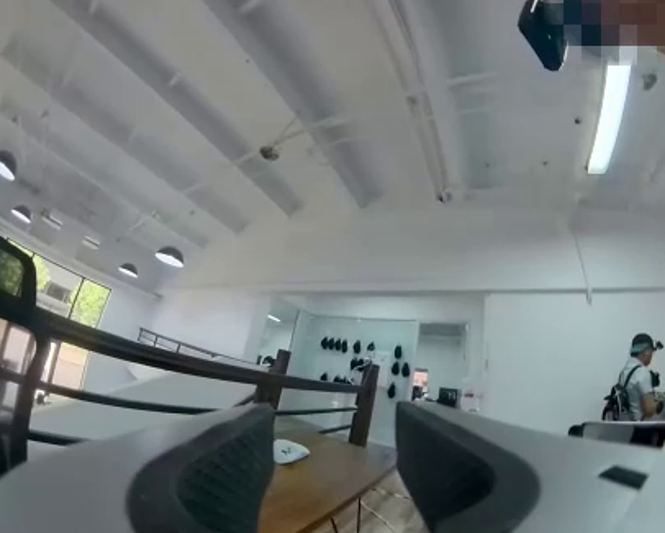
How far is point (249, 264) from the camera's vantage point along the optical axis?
14.972ft

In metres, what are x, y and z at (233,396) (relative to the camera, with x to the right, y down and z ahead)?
(-1.230, 1.580, 2.676)

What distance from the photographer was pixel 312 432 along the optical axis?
1.22 meters

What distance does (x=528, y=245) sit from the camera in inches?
91.32

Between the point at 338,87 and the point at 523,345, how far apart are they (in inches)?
127.00

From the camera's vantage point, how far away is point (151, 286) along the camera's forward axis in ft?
19.52

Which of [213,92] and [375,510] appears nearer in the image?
[375,510]

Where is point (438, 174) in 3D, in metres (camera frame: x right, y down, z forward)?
(1.238, -1.098, 2.703)

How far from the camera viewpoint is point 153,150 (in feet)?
11.37

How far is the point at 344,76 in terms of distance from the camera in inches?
86.74

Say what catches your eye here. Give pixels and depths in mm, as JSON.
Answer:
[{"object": "pouch", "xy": [292, 451], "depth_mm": 748}, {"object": "table", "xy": [313, 489], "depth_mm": 562}]

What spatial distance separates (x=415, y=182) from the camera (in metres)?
3.25

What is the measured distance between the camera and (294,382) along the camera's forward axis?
1478 mm

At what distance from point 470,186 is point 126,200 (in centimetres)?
616.7

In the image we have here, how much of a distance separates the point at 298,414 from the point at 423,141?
2744 millimetres

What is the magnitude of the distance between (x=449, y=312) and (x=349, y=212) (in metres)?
2.51

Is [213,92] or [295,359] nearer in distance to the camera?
[213,92]

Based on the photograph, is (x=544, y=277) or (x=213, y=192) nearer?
(x=544, y=277)
